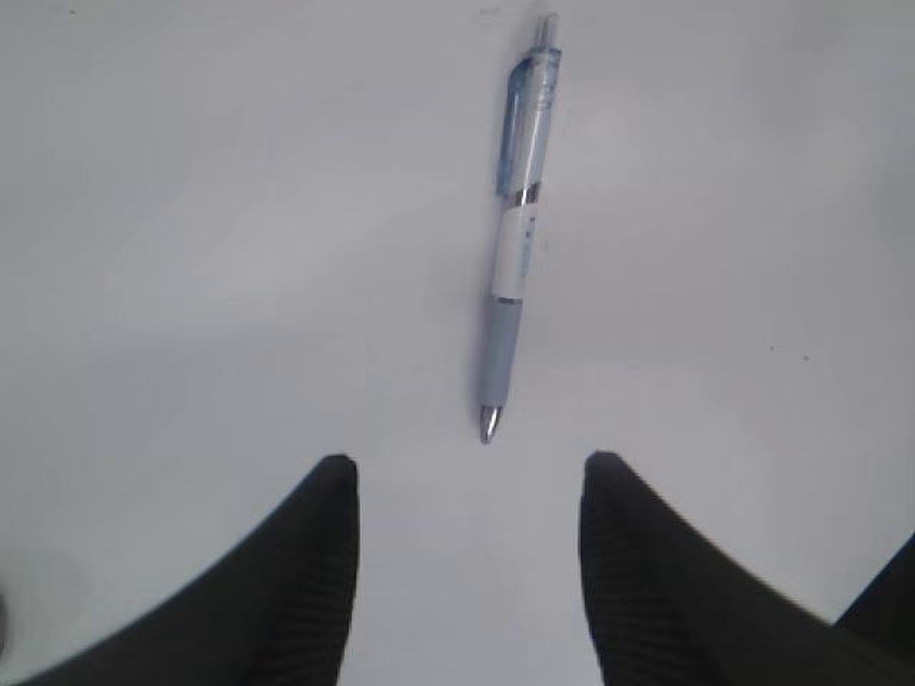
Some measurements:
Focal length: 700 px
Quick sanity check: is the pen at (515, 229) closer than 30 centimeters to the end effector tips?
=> yes
